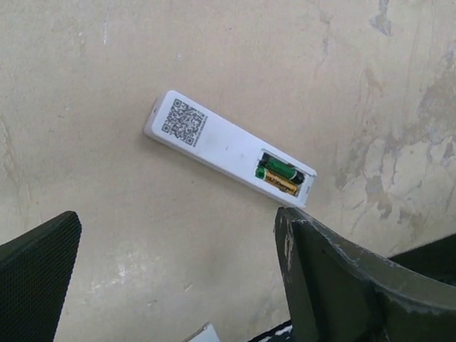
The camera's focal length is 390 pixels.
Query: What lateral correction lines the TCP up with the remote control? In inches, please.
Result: 1 to the right
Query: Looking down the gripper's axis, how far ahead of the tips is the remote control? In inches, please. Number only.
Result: 5
